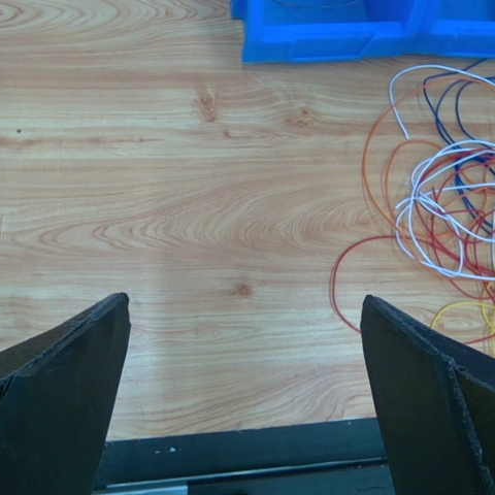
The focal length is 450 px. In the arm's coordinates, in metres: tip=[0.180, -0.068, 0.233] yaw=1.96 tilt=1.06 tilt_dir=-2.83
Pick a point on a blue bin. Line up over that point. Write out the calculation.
Blue bin: pixel (297, 30)
Where the gripper would land: (207, 320)
Offset right in the image ≈ 0.064 m
Offset up in the image ≈ 0.238 m
Image right, in the arm's axes = (cos(yaw), sin(yaw)) = (cos(1.96), sin(1.96)) = (-0.379, 0.925)
Image up, in the arm's axes = (-sin(yaw), cos(yaw)) = (-0.925, -0.379)
Move = offset right × image right + offset up × image up = 0.064 × (-0.379, 0.925) + 0.238 × (-0.925, -0.379) = (-0.244, -0.031) m
New position = tip + move = (0.180, -0.068) + (-0.244, -0.031) = (-0.064, -0.099) m
Distance to move = √((-0.244)² + (-0.031)²) = 0.246 m
Lined up to begin with (within 0.02 m)? 0.246 ≥ 0.02, so no
